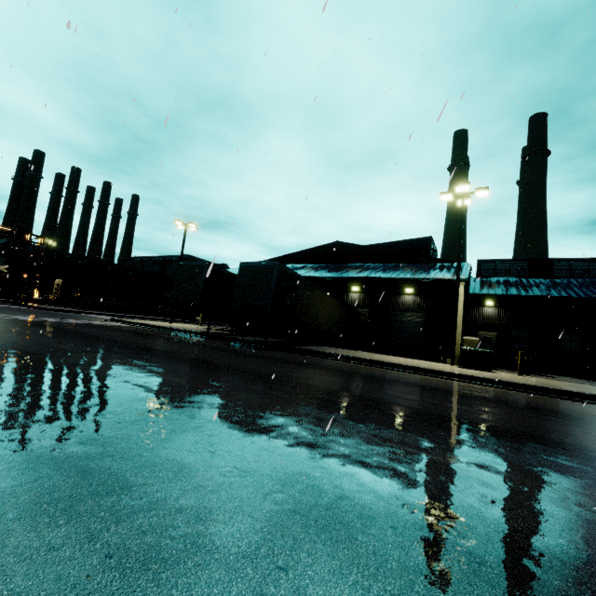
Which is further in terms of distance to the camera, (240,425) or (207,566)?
(240,425)

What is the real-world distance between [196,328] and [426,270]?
19372 mm

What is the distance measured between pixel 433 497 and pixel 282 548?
1564 millimetres

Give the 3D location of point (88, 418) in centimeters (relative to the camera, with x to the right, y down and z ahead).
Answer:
(-250, 144, 356)

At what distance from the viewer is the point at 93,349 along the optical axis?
8883 mm

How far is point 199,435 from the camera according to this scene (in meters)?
3.45

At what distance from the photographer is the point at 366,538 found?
6.66 ft

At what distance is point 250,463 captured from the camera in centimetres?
291

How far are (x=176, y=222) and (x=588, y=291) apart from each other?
34136mm

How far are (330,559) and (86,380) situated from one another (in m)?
5.27

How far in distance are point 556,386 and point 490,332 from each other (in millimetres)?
18558

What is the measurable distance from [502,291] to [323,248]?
16485 millimetres

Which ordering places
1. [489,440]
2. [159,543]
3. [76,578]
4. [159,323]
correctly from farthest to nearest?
[159,323]
[489,440]
[159,543]
[76,578]

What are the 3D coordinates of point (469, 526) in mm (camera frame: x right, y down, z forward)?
(1328, 1767, 2303)

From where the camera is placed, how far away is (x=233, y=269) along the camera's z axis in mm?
33625

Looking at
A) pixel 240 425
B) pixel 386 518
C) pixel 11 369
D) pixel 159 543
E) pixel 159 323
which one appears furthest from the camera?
pixel 159 323

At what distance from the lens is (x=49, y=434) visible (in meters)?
3.03

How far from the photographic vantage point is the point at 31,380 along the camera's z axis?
489cm

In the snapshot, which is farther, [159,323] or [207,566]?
[159,323]

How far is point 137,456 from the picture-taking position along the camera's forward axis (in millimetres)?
2781

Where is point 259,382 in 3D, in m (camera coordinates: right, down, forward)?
(-0.90, 1.96, 6.93)

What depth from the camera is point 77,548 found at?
1.67 m

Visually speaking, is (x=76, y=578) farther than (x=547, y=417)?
No
